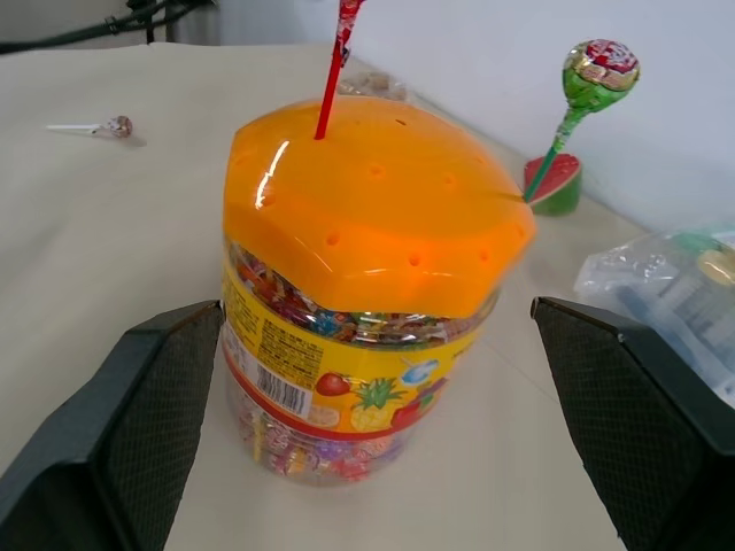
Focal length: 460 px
<question>Which is closer to where the photo was taken from, the pinkish lollipop @ (115, 127) or the spot at pixel (335, 319)?</question>
<answer>The spot at pixel (335, 319).</answer>
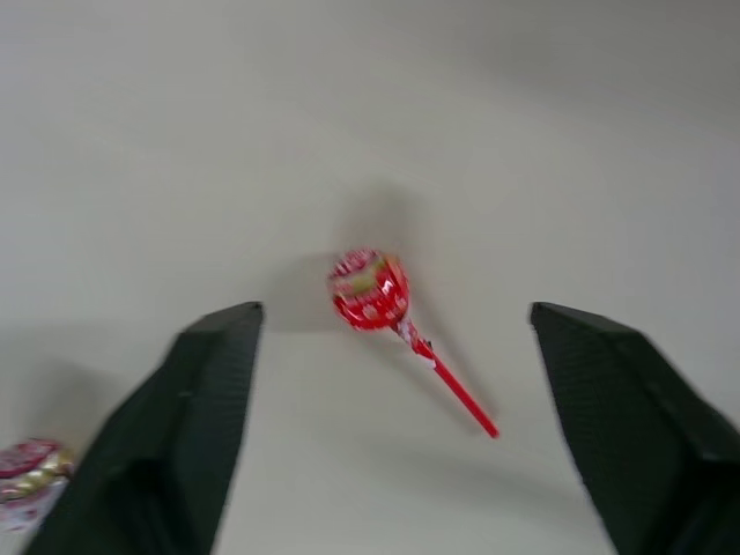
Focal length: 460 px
<question>Which is closer to where the photo was taken from, the spot at pixel (215, 523) or the red lollipop @ (370, 289)?</question>
<answer>The spot at pixel (215, 523).</answer>
